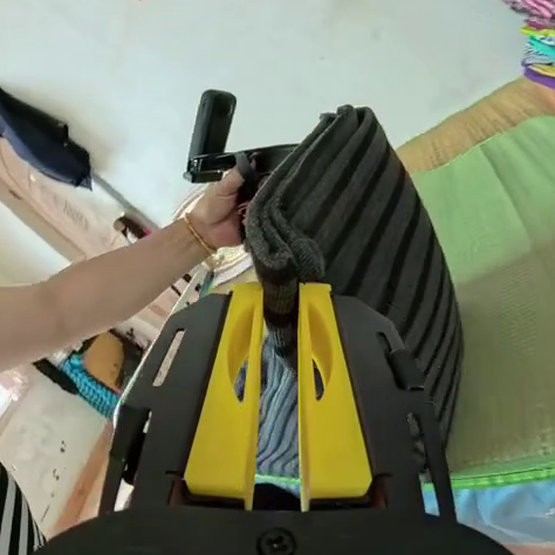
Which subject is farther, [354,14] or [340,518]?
[354,14]

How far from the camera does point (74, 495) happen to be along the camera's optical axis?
231.5 centimetres

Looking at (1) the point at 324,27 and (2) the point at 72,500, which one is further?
(2) the point at 72,500

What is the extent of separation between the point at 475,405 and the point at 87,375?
2.799 m

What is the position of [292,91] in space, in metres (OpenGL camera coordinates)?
(0.050, 0.640, -1.039)

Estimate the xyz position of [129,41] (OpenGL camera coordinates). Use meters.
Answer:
(-0.548, 0.885, -0.979)

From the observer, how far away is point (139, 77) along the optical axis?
3.564ft

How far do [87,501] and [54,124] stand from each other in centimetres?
312.3

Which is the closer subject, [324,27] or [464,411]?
[464,411]

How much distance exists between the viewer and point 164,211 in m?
1.560

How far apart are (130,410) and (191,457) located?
0.020m

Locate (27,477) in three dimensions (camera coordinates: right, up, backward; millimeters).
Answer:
(-2274, -1772, -2116)

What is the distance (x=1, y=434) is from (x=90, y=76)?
2.990m

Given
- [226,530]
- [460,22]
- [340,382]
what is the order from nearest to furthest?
1. [226,530]
2. [340,382]
3. [460,22]

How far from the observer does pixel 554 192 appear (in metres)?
0.481

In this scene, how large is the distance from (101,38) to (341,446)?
58.88 inches

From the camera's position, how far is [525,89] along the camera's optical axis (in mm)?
728

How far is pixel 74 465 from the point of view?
2.435m

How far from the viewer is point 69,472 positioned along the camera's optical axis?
2383mm

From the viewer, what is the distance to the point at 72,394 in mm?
2604

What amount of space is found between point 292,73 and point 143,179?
0.852 meters

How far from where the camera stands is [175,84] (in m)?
1.085

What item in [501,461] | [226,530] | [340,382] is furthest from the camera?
[501,461]
